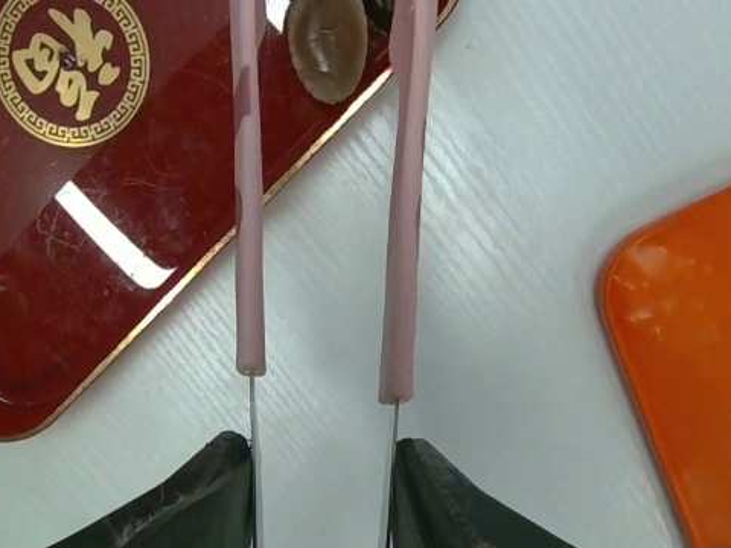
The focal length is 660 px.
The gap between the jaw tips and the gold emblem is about sixteen centimetres.
